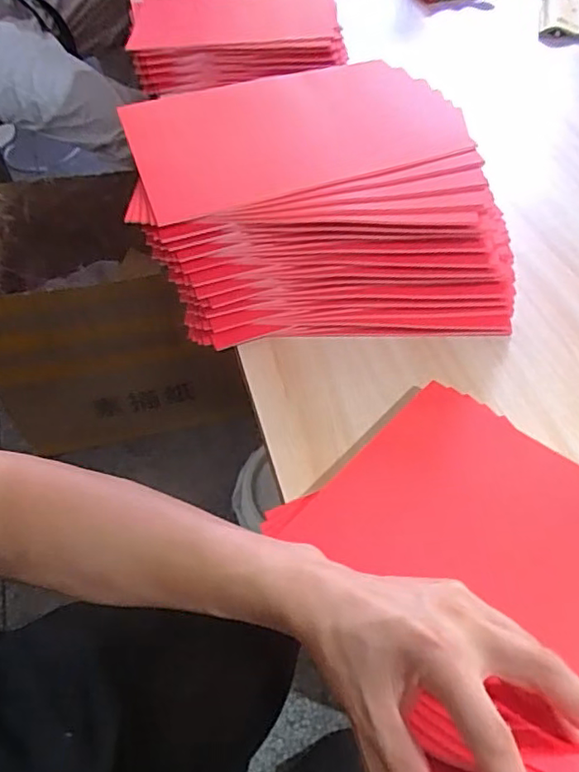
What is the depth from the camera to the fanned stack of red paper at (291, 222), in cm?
60.3
